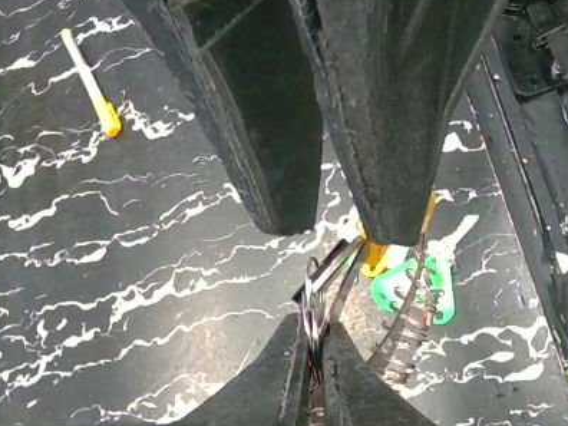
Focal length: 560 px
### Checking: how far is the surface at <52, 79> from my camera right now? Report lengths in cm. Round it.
Its depth is about 58 centimetres.

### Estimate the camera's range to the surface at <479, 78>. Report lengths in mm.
Depth: 439 millimetres.

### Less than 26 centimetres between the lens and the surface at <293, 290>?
No

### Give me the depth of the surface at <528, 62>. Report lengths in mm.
425 millimetres from the camera.

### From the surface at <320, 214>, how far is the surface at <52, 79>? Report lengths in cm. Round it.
They're about 32 centimetres apart.

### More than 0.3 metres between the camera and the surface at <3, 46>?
Yes

